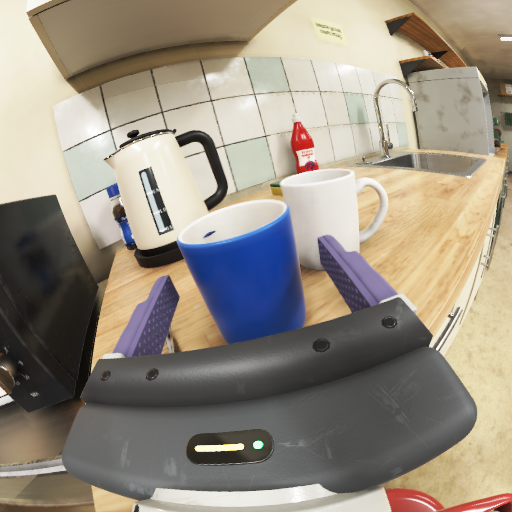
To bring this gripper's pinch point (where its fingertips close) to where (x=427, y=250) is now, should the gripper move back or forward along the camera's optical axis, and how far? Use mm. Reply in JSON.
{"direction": "forward", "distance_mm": 62}

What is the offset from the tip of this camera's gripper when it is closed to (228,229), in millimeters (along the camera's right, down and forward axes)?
(-16, -31, 41)

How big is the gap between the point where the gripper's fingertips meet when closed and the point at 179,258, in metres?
0.240

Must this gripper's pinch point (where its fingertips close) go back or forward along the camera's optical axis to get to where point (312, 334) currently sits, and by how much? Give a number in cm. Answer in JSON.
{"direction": "back", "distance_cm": 9.2}

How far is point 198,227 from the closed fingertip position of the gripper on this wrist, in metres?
0.054

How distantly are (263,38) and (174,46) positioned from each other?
1.057 feet

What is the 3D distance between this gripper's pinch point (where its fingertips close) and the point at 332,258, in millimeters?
59

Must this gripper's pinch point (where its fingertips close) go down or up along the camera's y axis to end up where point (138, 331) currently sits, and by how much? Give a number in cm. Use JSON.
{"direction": "down", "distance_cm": 2.9}

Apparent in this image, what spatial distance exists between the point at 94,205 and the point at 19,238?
1.110 feet

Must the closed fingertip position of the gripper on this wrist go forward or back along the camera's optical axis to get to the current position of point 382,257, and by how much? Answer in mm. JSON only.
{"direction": "forward", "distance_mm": 78}

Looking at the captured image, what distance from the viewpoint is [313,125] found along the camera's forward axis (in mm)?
747

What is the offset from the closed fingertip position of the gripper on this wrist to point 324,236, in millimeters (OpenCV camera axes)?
(51, -21, -11)

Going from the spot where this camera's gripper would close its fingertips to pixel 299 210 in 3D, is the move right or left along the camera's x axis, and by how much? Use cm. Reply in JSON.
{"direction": "right", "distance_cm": 4.9}

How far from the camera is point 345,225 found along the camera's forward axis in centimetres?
21.0

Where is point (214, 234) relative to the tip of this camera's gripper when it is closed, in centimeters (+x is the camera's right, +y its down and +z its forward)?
(-2.7, -2.7, 3.6)

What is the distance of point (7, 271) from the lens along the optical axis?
0.156 m

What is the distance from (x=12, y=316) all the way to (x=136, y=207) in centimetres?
25.3

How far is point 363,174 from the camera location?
0.627m

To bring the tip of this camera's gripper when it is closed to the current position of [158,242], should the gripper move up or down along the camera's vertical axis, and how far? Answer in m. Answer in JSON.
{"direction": "up", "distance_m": 0.031}

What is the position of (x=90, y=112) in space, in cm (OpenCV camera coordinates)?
(-44.1, -38.2, 41.4)
